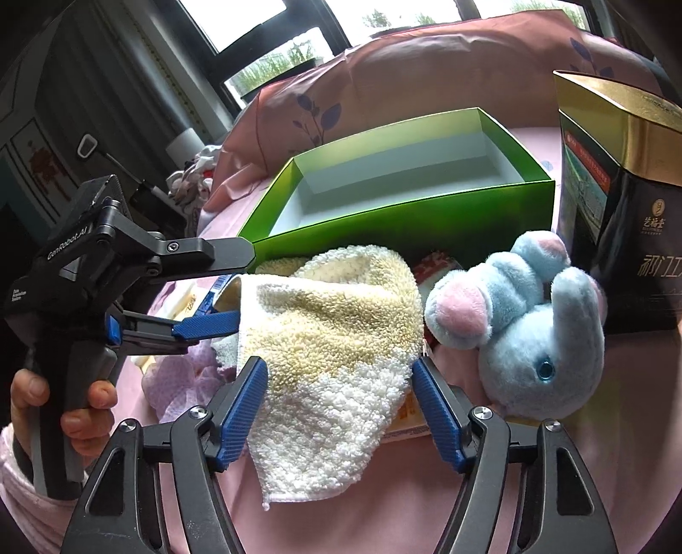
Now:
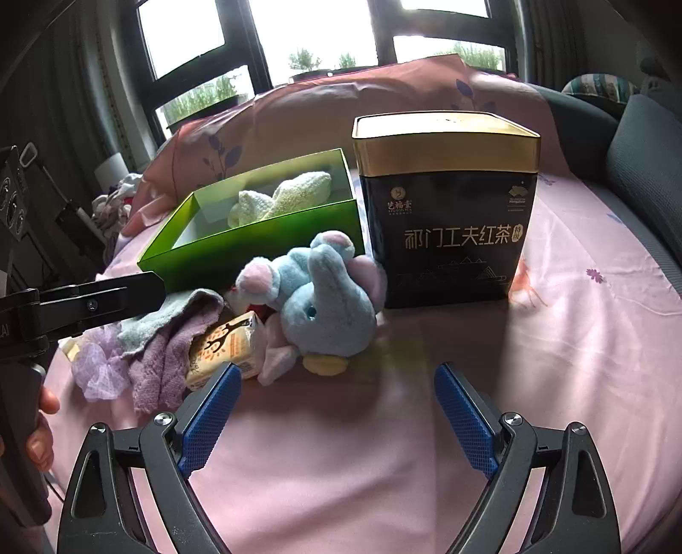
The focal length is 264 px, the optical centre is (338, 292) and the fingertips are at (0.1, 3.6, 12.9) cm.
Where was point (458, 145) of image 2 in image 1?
out of view
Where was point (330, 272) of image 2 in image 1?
[591, 320]
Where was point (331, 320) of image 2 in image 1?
[573, 387]
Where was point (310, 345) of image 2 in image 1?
[528, 410]
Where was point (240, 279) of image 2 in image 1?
[437, 311]
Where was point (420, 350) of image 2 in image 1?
[616, 395]
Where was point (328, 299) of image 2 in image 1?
[581, 359]
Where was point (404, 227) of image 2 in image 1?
[646, 250]
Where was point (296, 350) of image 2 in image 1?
[502, 410]
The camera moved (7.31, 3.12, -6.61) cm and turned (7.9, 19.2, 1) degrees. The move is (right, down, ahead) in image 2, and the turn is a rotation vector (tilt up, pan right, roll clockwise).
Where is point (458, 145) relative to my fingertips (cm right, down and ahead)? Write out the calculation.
Match in image 1: out of view, so can't triangulate
Estimated depth ~ 12.1 cm
Right of the camera ~ 6.8 cm
Down from the camera ~ -8.3 cm
Offset = (right, down, depth) - fingertips = (6.8, -8.3, 12.1) - (0.1, 3.6, 12.9) = (6.7, -11.9, -0.8) cm
Would closing now pinch that exact spot? no
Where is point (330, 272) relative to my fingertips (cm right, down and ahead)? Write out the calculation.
Match in image 1: (591, 320)
Lens distortion: too large to triangulate
Estimated depth ~ 15.4 cm
Right of the camera = (x - centre x) * depth / focal length = (330 - 338) * 15.4 / 264 = -0.5 cm
Down from the camera = (y - centre y) * depth / focal length = (272 - 292) * 15.4 / 264 = -1.2 cm
Offset = (right, down, depth) - fingertips = (-0.5, -1.2, 15.4) - (0.1, 3.6, 12.9) = (-0.6, -4.8, 2.5) cm
Would closing now pinch that exact spot? no
